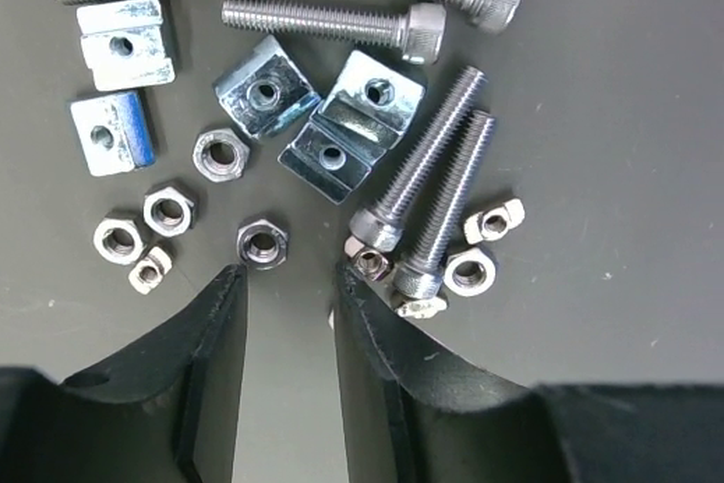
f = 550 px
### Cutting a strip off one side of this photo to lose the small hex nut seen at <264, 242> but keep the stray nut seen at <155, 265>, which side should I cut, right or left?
Right

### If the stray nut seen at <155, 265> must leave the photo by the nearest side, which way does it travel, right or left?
Left

